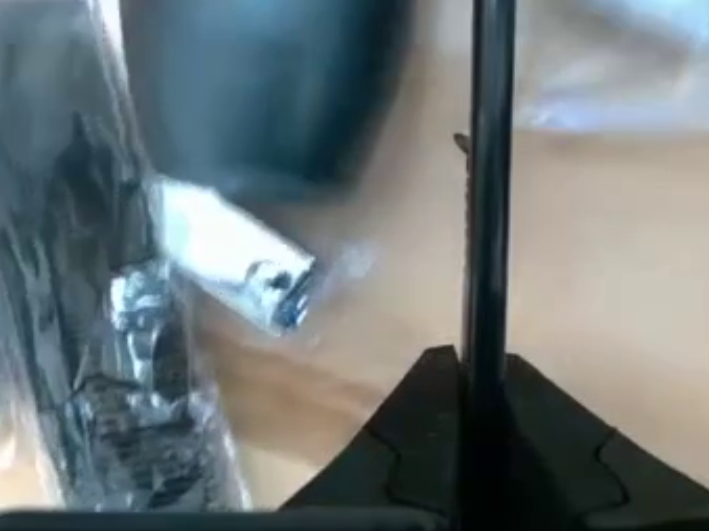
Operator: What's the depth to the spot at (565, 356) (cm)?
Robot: About 13.1cm.
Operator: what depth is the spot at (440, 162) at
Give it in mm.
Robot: The spot at (440, 162) sits about 132mm away.
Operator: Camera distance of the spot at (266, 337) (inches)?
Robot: Depth: 5.5in.
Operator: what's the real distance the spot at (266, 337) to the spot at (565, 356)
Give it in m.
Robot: About 0.060m apart.
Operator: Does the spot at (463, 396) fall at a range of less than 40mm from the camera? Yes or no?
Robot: no
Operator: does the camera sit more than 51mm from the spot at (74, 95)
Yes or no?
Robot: yes
